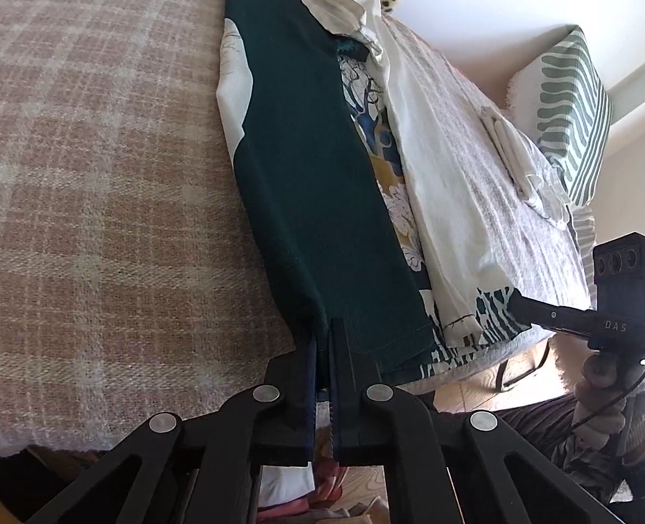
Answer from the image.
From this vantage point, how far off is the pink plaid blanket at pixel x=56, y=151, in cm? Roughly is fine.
11 centimetres
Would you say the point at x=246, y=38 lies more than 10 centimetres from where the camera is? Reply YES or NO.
YES
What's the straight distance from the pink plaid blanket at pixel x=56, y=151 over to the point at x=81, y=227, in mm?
42 millimetres
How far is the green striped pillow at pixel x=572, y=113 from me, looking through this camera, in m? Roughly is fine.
0.68 metres
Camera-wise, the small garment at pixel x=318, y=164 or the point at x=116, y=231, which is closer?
the point at x=116, y=231
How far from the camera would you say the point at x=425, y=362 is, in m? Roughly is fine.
0.18 metres
